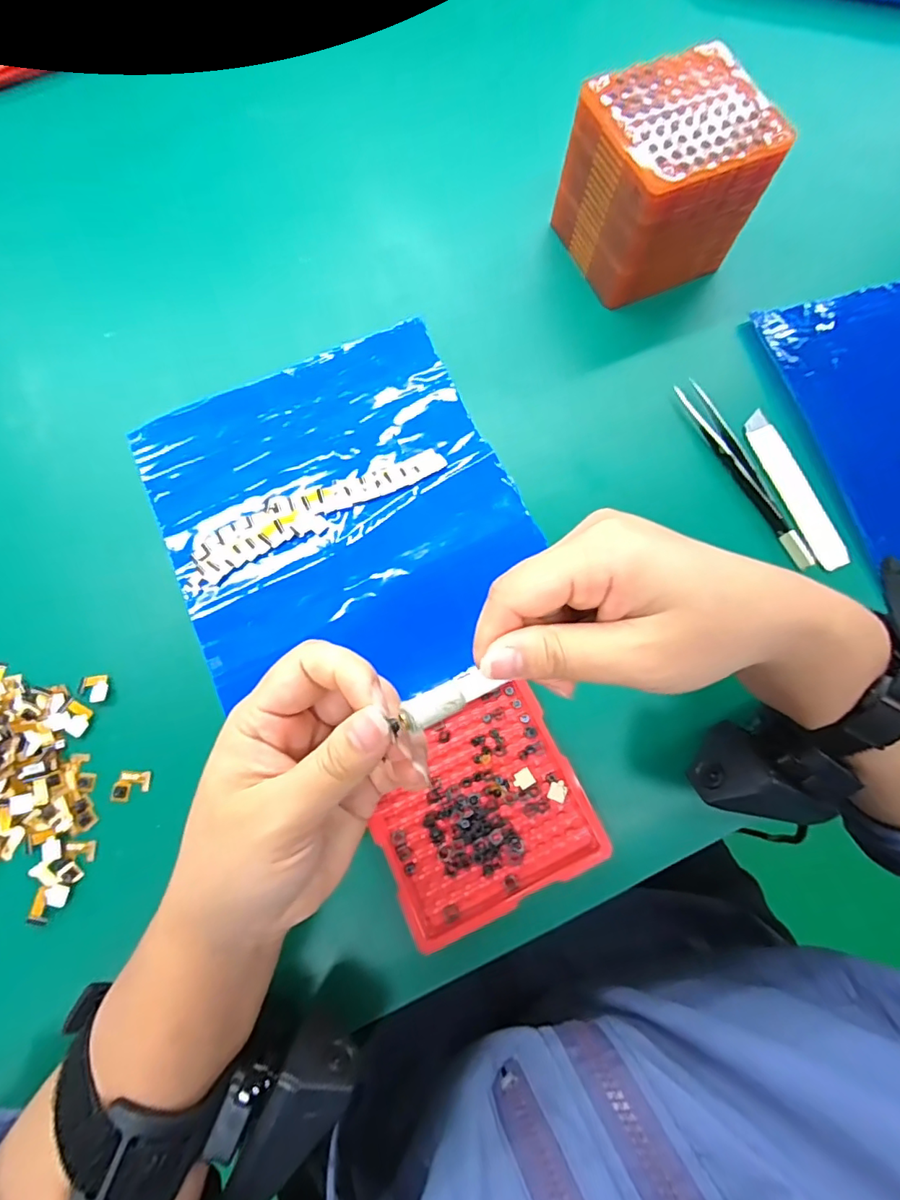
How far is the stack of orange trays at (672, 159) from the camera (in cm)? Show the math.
Edge pixels: (668, 55), (668, 290)
True size ≈ 14.2 cm
Size in the image = 290 - 55 = 235 px
Focal length ≈ 520 px
Depth = focal length × true size / size in the image = 520 × 14.2 / 235 = 31.4 cm
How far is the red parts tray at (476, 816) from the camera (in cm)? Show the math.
Edge pixels: (387, 862), (570, 766)
True size ≈ 10.1 cm
Size in the image = √((570 - 387)² + (862 - 766)²) = 207 px
Depth = focal length × true size / size in the image = 520 × 10.1 / 207 = 25.4 cm
